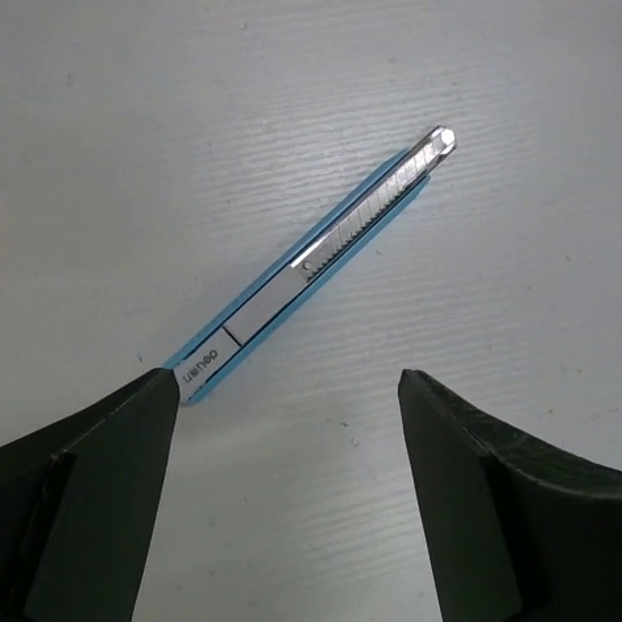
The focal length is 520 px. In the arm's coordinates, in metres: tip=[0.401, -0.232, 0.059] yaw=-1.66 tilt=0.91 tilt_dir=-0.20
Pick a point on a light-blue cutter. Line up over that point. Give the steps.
Light-blue cutter: pixel (309, 269)
Spot straight below the gripper: (274, 368)
Offset right in the picture ≈ 0.012 m
Offset up in the picture ≈ 0.037 m
Picture right, in the arm's axes = (cos(yaw), sin(yaw)) = (cos(-1.66), sin(-1.66)) = (-0.089, -0.996)
Picture up, in the arm's axes = (-sin(yaw), cos(yaw)) = (0.996, -0.089)
Move = offset right × picture right + offset up × picture up = 0.012 × (-0.089, -0.996) + 0.037 × (0.996, -0.089) = (0.036, -0.015) m
Goal = tip + move = (0.401, -0.232) + (0.036, -0.015) = (0.437, -0.247) m
Distance to move = √(0.036² + (-0.015)²) = 0.039 m
Lined up already (within 0.02 m)? 0.039 ≥ 0.02, so no
